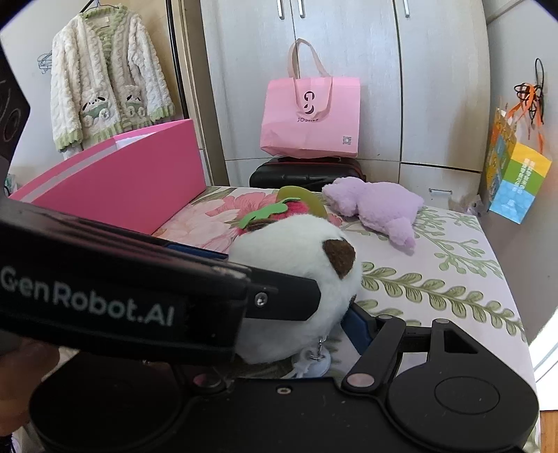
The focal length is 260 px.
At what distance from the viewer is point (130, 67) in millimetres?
768

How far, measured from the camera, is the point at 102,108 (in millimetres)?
712

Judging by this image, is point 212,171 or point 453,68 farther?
point 212,171

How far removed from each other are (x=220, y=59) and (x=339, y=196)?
0.890 metres

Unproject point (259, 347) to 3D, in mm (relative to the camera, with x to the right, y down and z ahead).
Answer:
(-10, 45, 111)

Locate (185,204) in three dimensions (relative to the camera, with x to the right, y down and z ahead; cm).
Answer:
(-13.3, -5.8, 33.4)

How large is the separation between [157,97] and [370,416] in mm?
1213

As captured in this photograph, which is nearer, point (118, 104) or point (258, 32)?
point (258, 32)

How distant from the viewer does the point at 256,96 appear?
2.764 feet

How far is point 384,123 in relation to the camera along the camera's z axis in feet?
2.553

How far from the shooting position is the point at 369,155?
2.838 ft

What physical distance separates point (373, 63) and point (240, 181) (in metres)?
0.713

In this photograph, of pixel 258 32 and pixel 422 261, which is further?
pixel 258 32

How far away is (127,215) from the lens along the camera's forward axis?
24.1 cm

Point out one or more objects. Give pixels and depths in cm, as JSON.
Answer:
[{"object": "pink box", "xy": [140, 185], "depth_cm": 25.1}]

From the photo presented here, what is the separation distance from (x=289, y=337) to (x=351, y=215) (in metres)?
0.174

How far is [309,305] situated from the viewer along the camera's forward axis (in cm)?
10.2

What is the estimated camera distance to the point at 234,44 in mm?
728
